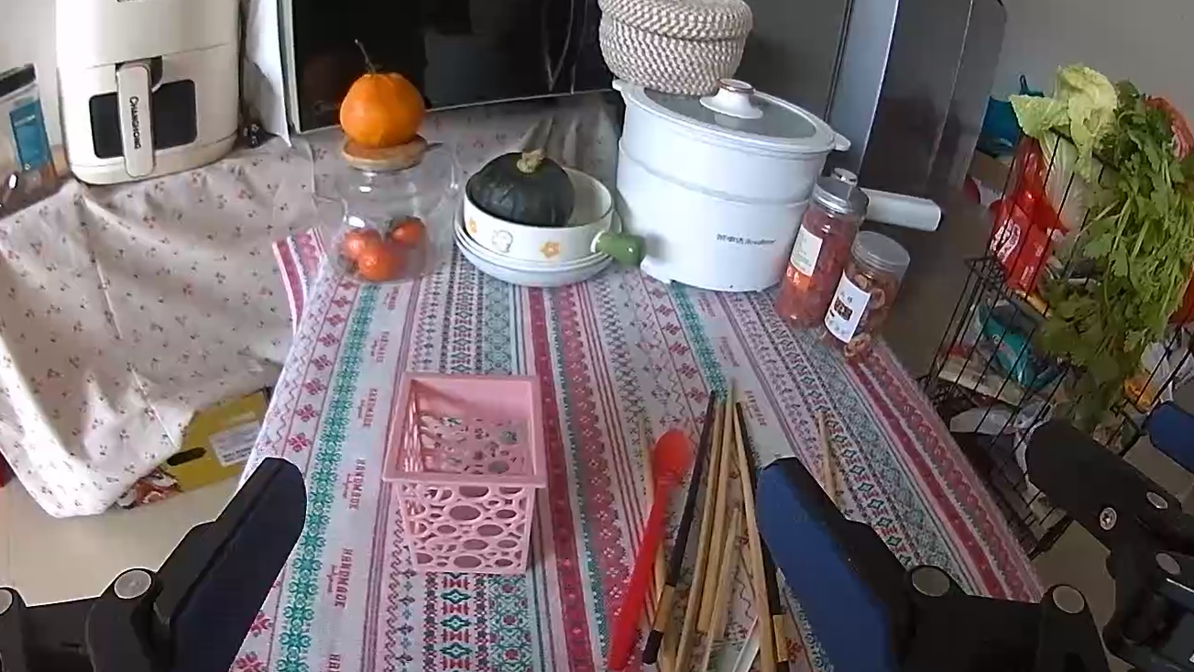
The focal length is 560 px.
### Two boxes are each made to snugly fit one item, the green squash or the white electric pot at (717, 175). Which box is made for the green squash, the bigger box or the smaller box?
the smaller box

### If the camera can't move and both are equally far away, which of the white electric pot at (717, 175) or the green squash would need a more wide-angle setting to fill the picture?
the white electric pot

